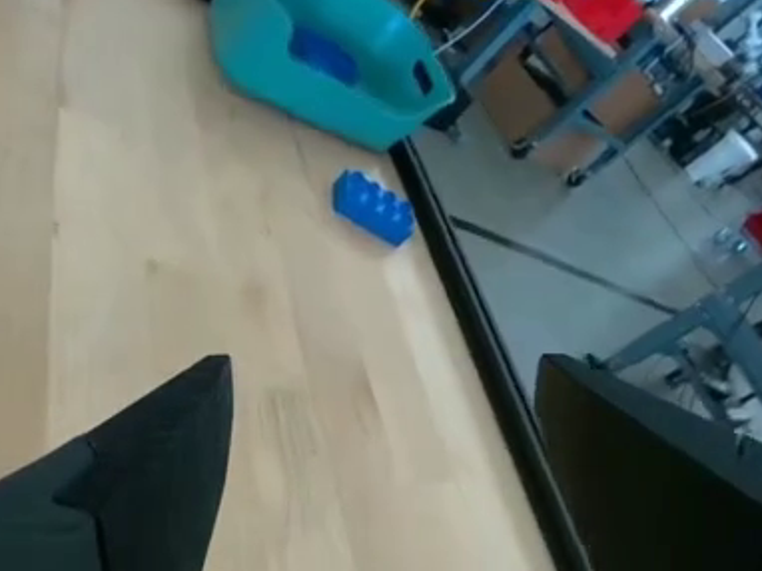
Along the gripper's pointing direction, the blue block at (374, 208) lies ahead of the fingertips by 0.359 m.
The axial distance from the jaws to the teal bin at (380, 116) is 0.436 m.
